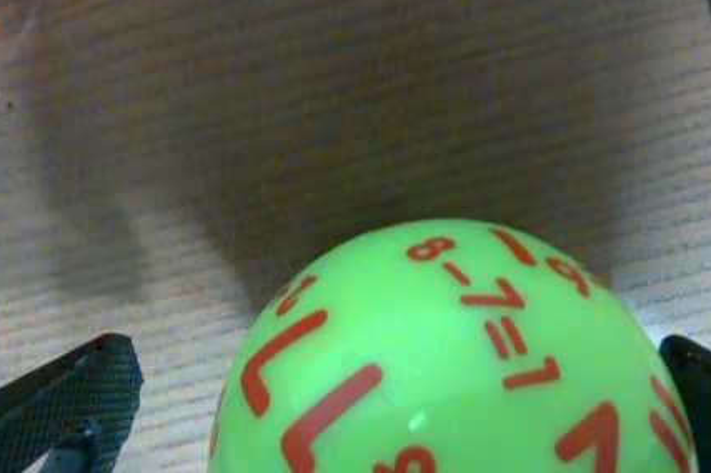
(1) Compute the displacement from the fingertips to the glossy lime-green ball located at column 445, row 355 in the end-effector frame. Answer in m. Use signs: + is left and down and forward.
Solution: -0.008, -0.027, -0.025
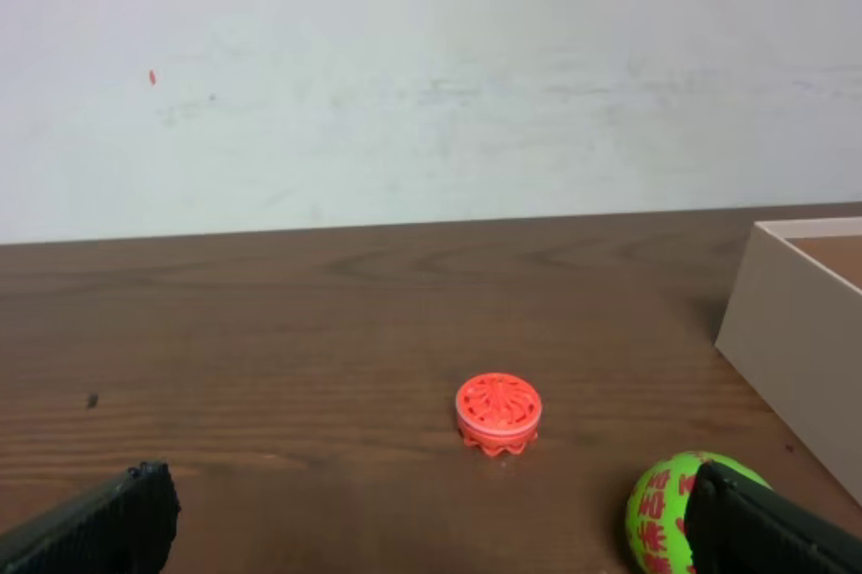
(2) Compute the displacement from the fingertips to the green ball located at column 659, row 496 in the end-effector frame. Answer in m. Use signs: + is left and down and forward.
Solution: -0.103, 0.106, 0.101
